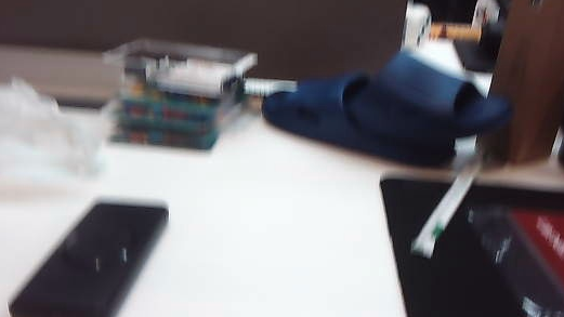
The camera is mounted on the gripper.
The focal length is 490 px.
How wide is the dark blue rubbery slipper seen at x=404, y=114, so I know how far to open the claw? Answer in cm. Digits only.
12.5
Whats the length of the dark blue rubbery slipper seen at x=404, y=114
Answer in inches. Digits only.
10.2
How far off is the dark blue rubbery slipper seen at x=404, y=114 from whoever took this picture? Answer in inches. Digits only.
22.3
